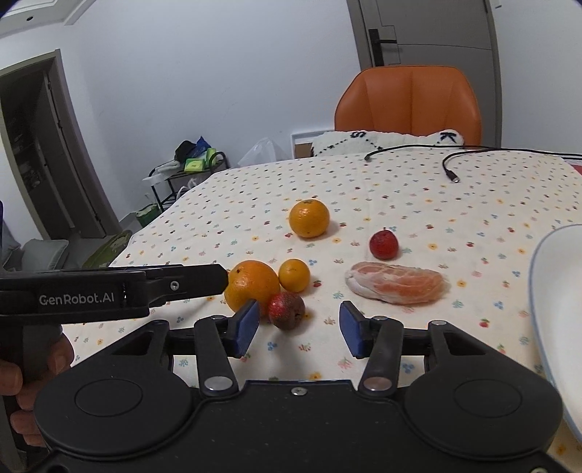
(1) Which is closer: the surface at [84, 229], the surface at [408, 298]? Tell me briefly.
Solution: I'd say the surface at [408, 298].
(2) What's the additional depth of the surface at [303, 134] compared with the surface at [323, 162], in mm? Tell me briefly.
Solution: 1182 mm more distance.
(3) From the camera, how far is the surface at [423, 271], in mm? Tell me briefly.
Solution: The depth is 173 mm.
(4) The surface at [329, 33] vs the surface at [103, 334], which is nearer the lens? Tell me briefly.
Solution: Looks like the surface at [103, 334].
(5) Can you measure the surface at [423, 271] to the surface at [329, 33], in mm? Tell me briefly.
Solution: Estimated: 1624 mm.
